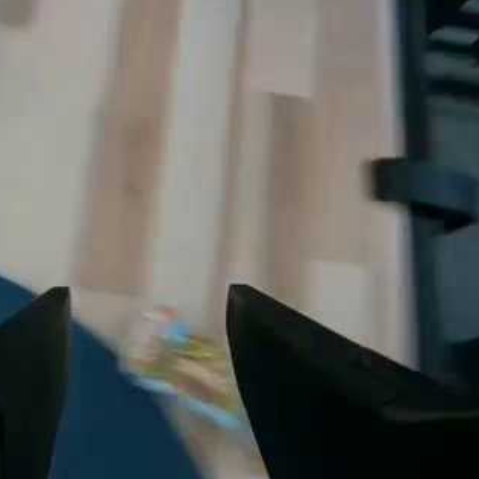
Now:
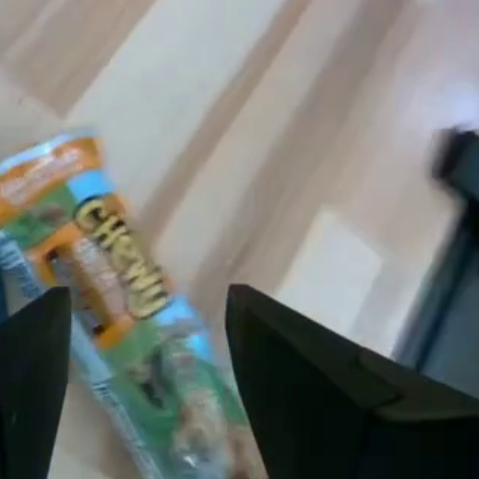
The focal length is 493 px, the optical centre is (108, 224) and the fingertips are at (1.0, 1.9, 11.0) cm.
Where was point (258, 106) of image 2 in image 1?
[240, 227]
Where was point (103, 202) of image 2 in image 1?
[188, 336]
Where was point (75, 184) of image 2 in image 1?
[168, 334]
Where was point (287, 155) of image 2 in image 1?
[271, 245]
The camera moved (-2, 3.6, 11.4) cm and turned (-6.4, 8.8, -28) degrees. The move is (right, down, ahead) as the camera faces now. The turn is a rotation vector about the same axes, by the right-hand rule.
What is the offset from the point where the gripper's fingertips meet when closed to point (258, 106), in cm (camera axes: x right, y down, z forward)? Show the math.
Same point in image 1: (240, 227)
Lens distortion: small
Without the rotation = (240, 227) rotated by (6.4, -8.8, 28) degrees = (161, 217)
Disparity in y = 217 − 106 = 111 px
Pixels from centre = 217 − 224 = -7 px
Depth = (focal length × move down − pixels from centre × move ahead) ÷ disparity = (493 × 3.6 − (-7) × 11.4) ÷ 111 = (1774.8 − (-79.8)) ÷ 111 = 1854.6 ÷ 111 = 16.7 cm
Right of the camera = (x − centre x) × depth ÷ focal length = (258 − 108) × 16.7 ÷ 493 = 5.1 cm
Down from the camera = (y − centre y) × depth ÷ focal length = (106 − 224) × 16.7 ÷ 493 = -4.0 cm
Offset = (right, down, depth) − fingertips = (5.1, -4.0, 16.7) − (1.0, 1.9, 11.0) = (4.1, -5.9, 5.7) cm
Between the fingers? no
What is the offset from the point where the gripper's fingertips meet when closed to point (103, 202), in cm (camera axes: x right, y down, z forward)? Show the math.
Same point in image 1: (188, 336)
Lens distortion: small
Without the rotation = (188, 336) rotated by (6.4, -8.8, 28) degrees = (66, 287)
Disparity in y = 287 − 202 = 85 px
Pixels from centre = 287 − 224 = 63 px
Depth = (focal length × move down − pixels from centre × move ahead) ÷ disparity = (493 × 3.6 − 63 × 11.4) ÷ 85 = (1774.8 − 718.2) ÷ 85 = 1056.6 ÷ 85 = 12.4 cm
Right of the camera = (x − centre x) × depth ÷ focal length = (103 − 108) × 12.4 ÷ 493 = -0.1 cm
Down from the camera = (y − centre y) × depth ÷ focal length = (202 − 224) × 12.4 ÷ 493 = -0.6 cm
Offset = (right, down, depth) − fingertips = (-0.1, -0.6, 12.4) − (1.0, 1.9, 11.0) = (-1.1, -2.5, 1.4) cm
Between the fingers? no
